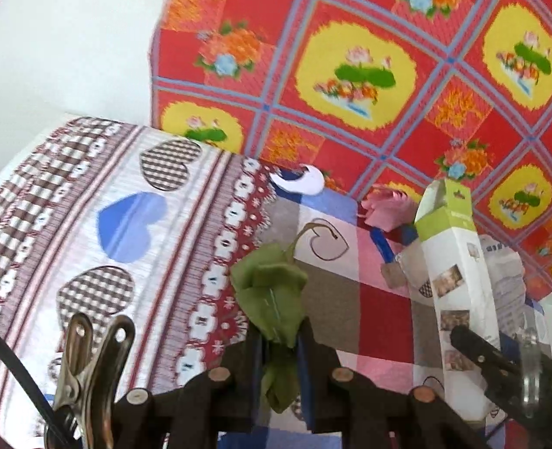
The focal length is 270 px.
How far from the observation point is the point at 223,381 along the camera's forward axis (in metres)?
0.070

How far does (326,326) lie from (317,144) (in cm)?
20.3

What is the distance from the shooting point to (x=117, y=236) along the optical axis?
8.62 inches

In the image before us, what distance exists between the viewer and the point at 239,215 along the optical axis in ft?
0.897

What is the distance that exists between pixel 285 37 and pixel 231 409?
10.98 inches

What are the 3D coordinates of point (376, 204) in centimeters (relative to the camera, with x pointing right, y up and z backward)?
(10.9, 2.3, -27.7)

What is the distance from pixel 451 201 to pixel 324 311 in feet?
0.510

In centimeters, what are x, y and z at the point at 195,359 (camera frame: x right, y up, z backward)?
(-6.2, -10.1, -17.7)

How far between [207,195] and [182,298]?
11.7cm

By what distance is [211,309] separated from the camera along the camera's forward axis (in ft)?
0.677

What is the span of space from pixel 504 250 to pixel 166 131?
1.630 feet

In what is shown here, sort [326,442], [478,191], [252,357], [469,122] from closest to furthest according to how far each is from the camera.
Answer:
[252,357], [326,442], [469,122], [478,191]

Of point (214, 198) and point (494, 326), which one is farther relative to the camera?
point (214, 198)

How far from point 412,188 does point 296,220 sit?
163 mm

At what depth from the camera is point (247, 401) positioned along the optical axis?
0.066 meters

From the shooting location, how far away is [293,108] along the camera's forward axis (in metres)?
0.275

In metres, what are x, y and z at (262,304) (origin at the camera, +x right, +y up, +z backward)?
(-0.006, -0.034, -0.111)

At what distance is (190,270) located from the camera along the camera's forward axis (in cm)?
22.2

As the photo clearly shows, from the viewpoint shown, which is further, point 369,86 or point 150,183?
point 150,183

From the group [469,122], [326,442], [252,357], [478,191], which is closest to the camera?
[252,357]

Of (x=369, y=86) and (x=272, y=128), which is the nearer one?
(x=369, y=86)

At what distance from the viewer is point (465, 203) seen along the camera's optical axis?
207 mm

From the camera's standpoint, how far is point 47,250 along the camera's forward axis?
0.606ft
